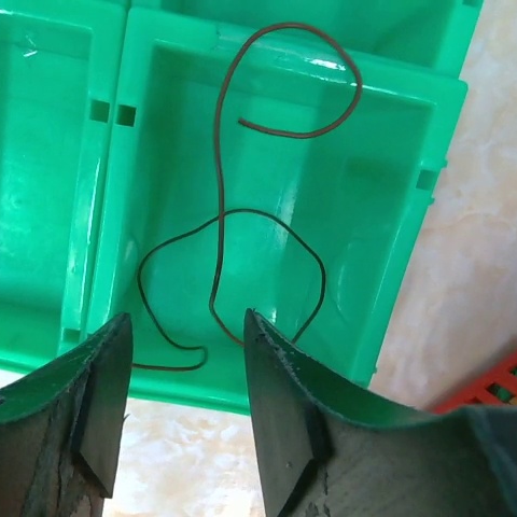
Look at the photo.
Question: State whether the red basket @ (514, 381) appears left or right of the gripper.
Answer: Right, no doubt.

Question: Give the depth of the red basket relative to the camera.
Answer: 0.233 m.

